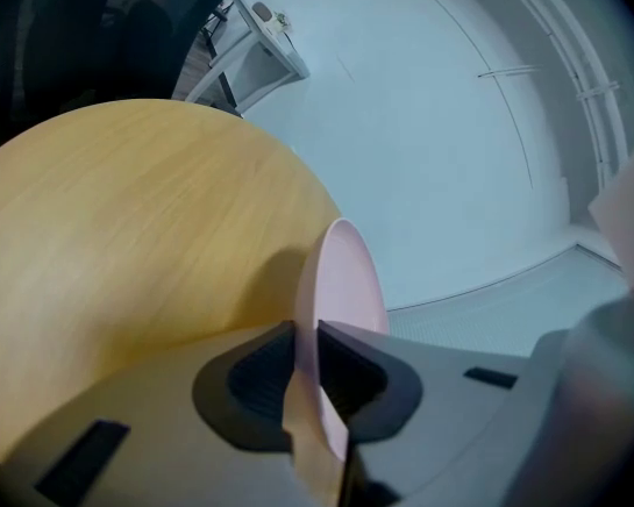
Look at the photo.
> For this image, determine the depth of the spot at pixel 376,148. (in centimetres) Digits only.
106.6
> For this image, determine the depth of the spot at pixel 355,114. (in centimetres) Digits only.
100.4
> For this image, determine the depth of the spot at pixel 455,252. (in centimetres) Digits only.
115.1
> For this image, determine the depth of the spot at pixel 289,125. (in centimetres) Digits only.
113.1
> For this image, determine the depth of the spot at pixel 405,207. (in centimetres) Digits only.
116.3
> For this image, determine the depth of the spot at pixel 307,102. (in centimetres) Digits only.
103.7
